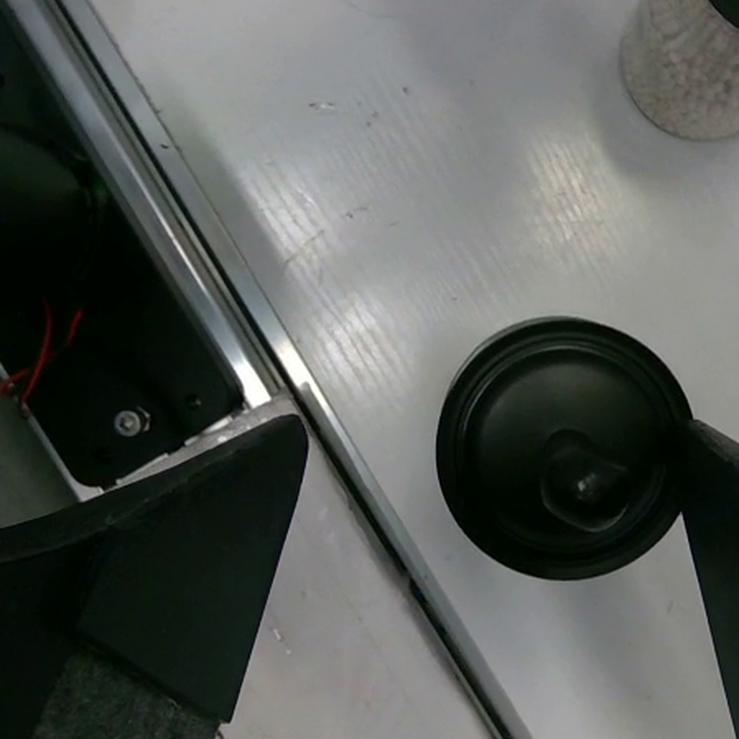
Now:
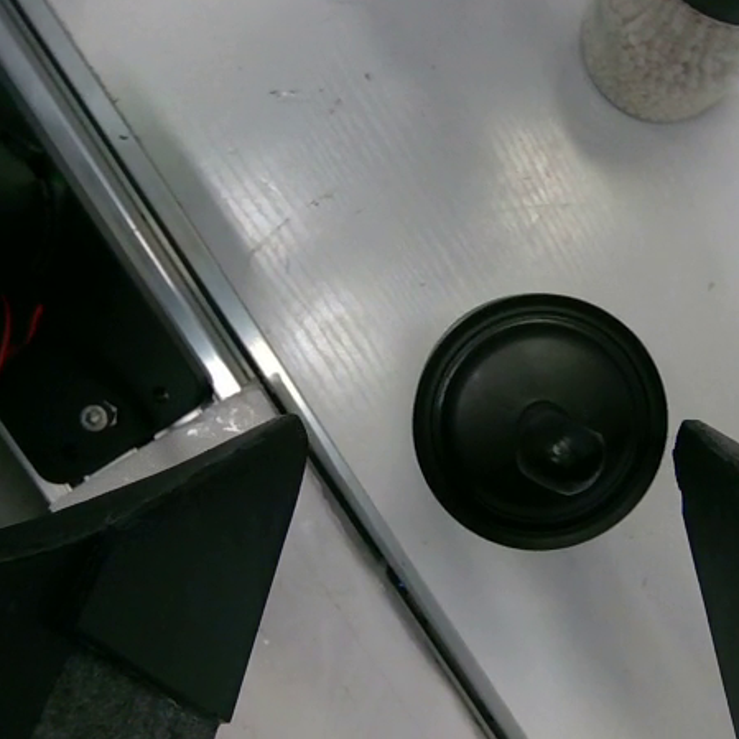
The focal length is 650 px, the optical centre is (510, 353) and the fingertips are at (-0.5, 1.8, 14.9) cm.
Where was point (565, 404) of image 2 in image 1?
[589, 431]
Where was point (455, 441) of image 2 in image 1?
[478, 466]
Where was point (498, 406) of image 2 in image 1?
[523, 432]
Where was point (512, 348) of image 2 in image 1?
[538, 374]
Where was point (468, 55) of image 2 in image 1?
[506, 69]
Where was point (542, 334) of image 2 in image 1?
[568, 361]
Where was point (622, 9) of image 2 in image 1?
[664, 26]
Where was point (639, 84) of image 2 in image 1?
[679, 102]
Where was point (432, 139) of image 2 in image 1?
[467, 153]
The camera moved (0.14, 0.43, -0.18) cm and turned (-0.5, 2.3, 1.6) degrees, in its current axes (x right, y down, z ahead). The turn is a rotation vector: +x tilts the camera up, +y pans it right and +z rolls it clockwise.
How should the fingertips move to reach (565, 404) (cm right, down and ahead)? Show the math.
Same point in image 1: (589, 431)
Lens distortion: small
With the camera's turn undone = (589, 431) rotated by (0.5, -2.3, -1.6) degrees = (565, 423)
Disparity in y = 423 - 404 = 19 px
Pixels from centre = 423 - 353 = 70 px
Depth = (focal length * move down - pixels from centre * move ahead) / disparity = (650 * 0.43 - 70 * (-0.18)) / 19 = (279.5 - (-12.6)) / 19 = 292.1 / 19 = 15.4 cm
Right of the camera = (x - centre x) * depth / focal length = (565 - 510) * 15.4 / 650 = 1.3 cm
Down from the camera = (y - centre y) * depth / focal length = (404 - 353) * 15.4 / 650 = 1.2 cm
From the fingertips = (right, down, depth) - fingertips = (1.3, 1.2, 15.4) - (-0.5, 1.8, 14.9) = (1.8, -0.6, 0.5) cm
Would closing now pinch that exact spot? maybe
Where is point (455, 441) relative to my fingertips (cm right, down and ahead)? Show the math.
Same point in image 1: (478, 466)
Lens distortion: small
With the camera's turn undone = (478, 466) rotated by (0.5, -2.3, -1.6) degrees = (455, 462)
Disparity in y = 462 - 441 = 21 px
Pixels from centre = 462 - 353 = 109 px
Depth = (focal length * move down - pixels from centre * move ahead) / disparity = (650 * 0.43 - 109 * (-0.18)) / 21 = (279.5 - (-19.62)) / 21 = 299.12 / 21 = 14.2 cm
Right of the camera = (x - centre x) * depth / focal length = (455 - 510) * 14.2 / 650 = -1.2 cm
Down from the camera = (y - centre y) * depth / focal length = (441 - 353) * 14.2 / 650 = 1.9 cm
From the fingertips = (right, down, depth) - fingertips = (-1.2, 1.9, 14.2) - (-0.5, 1.8, 14.9) = (-0.7, 0.1, -0.7) cm
Would closing now pinch that exact spot? yes
